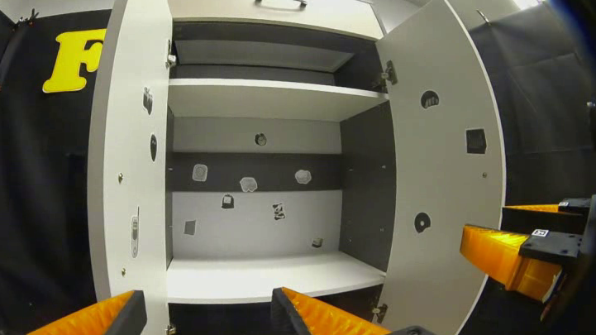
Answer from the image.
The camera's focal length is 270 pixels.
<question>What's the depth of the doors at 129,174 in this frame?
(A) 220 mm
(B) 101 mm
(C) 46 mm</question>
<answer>A</answer>
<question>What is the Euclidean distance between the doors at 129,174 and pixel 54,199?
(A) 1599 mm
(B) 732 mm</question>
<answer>B</answer>
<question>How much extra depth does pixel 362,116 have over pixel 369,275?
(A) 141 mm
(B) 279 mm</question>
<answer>A</answer>
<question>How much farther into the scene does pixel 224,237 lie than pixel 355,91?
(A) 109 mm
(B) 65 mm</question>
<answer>A</answer>
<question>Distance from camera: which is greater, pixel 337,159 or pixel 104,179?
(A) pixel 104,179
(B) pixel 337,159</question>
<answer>B</answer>
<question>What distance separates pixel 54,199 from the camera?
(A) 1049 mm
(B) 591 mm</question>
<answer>B</answer>
